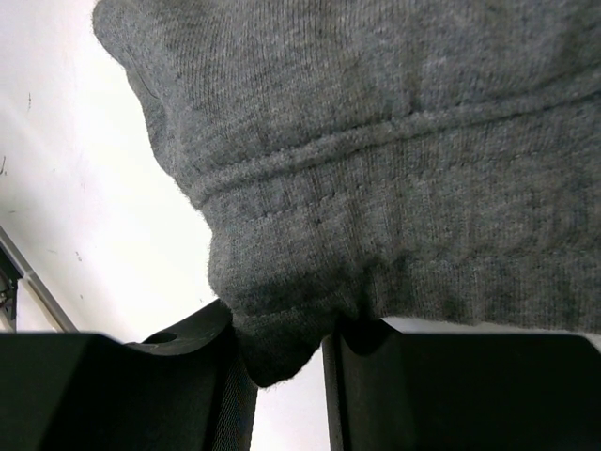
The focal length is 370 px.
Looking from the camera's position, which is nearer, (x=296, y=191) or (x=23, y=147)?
(x=296, y=191)

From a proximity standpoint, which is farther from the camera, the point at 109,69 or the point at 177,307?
the point at 177,307

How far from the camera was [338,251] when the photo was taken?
92 millimetres

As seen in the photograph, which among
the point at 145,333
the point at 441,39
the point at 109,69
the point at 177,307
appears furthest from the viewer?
the point at 145,333

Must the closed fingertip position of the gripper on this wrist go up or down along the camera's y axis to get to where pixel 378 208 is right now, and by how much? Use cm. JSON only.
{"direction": "up", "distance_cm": 2.3}

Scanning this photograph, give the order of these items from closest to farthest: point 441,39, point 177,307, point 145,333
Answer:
point 441,39, point 177,307, point 145,333

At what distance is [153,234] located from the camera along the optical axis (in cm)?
22.8

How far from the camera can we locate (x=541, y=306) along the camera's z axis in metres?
0.094

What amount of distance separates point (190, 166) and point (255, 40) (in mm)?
36

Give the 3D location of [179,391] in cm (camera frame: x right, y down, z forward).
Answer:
(-1.9, 2.5, 5.4)

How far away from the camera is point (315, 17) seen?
8.7cm

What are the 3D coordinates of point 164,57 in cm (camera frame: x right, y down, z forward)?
(-3.8, -4.3, 9.5)

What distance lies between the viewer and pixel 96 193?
0.824ft

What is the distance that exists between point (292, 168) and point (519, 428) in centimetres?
7.2

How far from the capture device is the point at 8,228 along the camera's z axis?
35.4 cm

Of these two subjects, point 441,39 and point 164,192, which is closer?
point 441,39

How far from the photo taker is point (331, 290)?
96mm

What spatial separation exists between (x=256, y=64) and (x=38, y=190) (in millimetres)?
294

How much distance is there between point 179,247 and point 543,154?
0.615 ft

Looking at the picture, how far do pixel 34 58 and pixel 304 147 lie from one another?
0.260 meters

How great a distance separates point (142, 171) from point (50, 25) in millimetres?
112

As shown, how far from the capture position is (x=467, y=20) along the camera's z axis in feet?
0.269

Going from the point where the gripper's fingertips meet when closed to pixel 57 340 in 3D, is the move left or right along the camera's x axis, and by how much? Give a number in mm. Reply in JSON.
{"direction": "left", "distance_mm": 17}

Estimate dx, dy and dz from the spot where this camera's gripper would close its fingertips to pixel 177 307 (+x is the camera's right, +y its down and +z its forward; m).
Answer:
(-0.078, 0.035, 0.086)

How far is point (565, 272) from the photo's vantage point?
0.302 ft

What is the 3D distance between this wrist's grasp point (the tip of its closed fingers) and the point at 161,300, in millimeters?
136

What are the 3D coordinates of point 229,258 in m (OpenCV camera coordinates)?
(-0.020, 0.009, 0.094)
